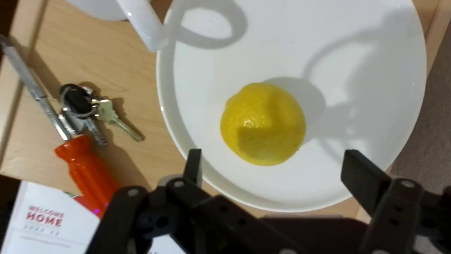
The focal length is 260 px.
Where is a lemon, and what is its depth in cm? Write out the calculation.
Position in the image: (262, 120)
Opposite edges: (234, 95), (293, 154)
Span in the image = √((293 - 234)² + (154 - 95)²) = 83 px
Real span ≈ 6.8 cm
Distance = focal length · real span / span in the image = 260 · 6.8 / 83 = 21.3 cm
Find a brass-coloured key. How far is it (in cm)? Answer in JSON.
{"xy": [107, 115], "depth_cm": 23.1}
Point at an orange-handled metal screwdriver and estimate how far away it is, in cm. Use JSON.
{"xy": [93, 178], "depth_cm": 21.9}
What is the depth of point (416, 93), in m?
0.264
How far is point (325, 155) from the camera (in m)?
0.270
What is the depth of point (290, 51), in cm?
24.9
